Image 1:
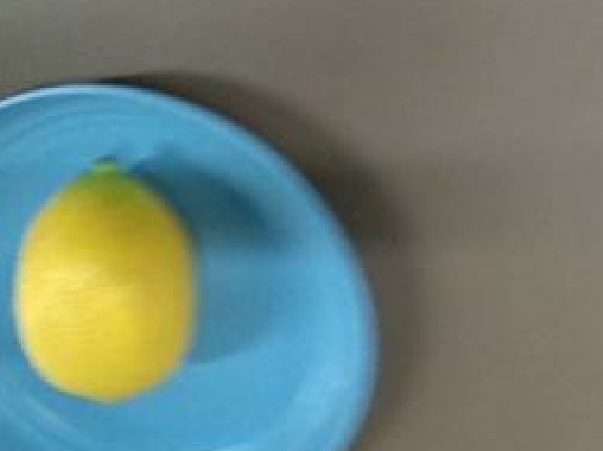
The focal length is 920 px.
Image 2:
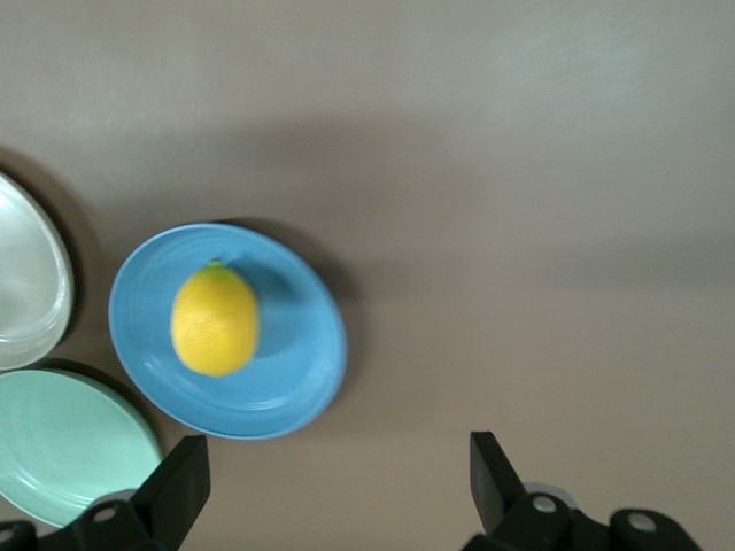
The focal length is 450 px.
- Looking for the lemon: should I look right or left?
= left
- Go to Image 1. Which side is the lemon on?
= left
